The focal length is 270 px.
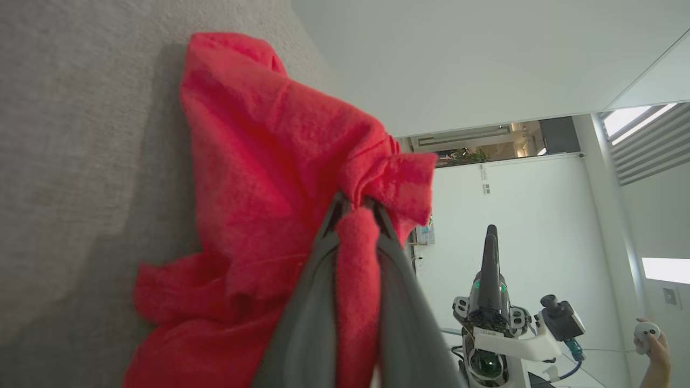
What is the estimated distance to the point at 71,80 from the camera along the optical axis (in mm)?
74

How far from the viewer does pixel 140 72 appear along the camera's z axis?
0.094m

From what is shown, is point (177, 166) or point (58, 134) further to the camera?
point (177, 166)

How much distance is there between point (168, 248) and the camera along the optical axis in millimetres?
103

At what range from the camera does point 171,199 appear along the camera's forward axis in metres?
0.104

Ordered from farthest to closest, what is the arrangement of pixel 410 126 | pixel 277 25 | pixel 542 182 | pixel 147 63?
pixel 542 182
pixel 410 126
pixel 277 25
pixel 147 63

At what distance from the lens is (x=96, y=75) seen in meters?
0.080

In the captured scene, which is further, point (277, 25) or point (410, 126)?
point (410, 126)

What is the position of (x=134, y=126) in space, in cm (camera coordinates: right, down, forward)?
(-7.5, -2.1, 9.1)

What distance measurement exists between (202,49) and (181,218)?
0.230 ft

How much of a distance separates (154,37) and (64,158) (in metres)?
0.057

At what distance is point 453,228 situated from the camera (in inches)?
109.23

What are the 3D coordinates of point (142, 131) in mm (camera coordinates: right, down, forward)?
(-74, -20, 94)

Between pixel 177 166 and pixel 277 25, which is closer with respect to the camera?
pixel 177 166

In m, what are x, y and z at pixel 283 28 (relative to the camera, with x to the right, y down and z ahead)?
(-0.048, -0.123, 0.202)

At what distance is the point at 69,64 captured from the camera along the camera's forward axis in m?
0.073

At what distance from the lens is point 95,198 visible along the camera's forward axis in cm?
7.9

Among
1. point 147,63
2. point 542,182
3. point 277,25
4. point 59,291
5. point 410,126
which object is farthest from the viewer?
point 542,182

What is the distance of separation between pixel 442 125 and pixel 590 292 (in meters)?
2.451

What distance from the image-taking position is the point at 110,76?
0.084 m

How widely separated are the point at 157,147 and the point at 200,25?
6.7 cm

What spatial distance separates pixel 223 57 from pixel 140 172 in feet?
0.180

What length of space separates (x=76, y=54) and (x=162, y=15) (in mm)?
41
